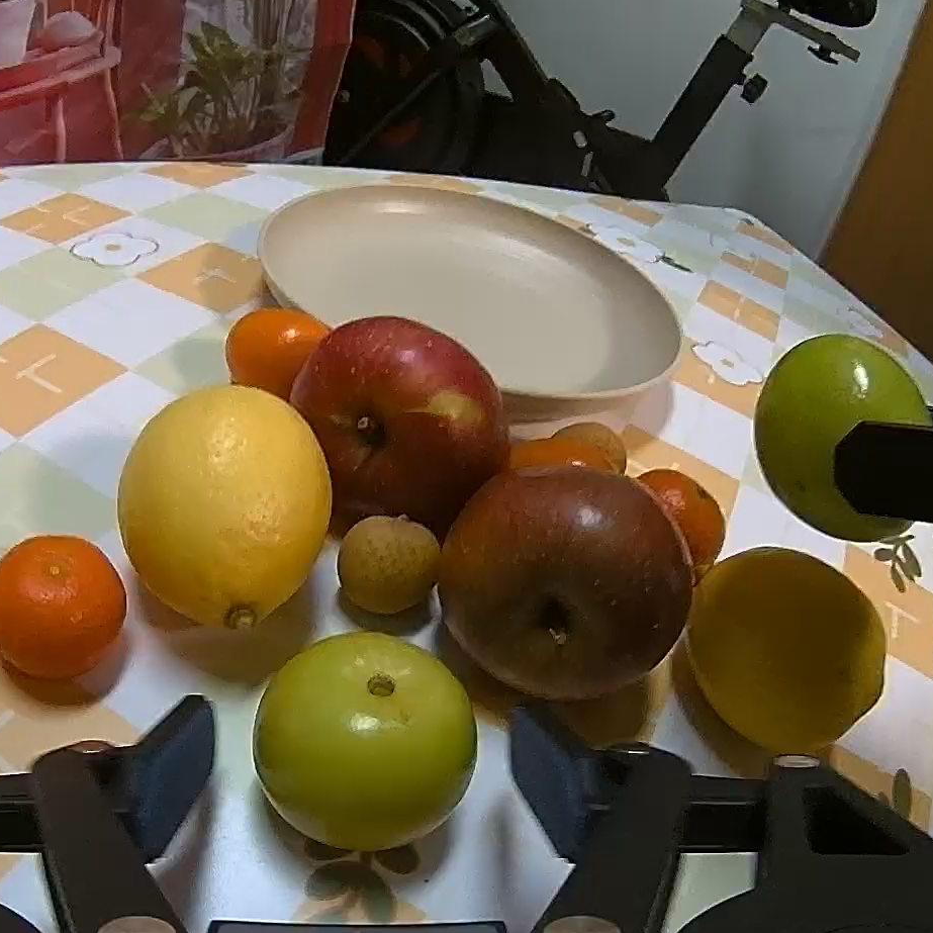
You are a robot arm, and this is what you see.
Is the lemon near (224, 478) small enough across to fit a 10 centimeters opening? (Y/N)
Y
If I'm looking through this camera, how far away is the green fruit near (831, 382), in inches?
5.5 inches
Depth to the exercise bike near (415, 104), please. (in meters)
1.234 meters
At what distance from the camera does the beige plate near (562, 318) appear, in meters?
0.350 meters
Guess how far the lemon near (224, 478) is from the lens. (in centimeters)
17.5 centimeters
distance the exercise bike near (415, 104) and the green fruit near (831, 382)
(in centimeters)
133.4 centimeters
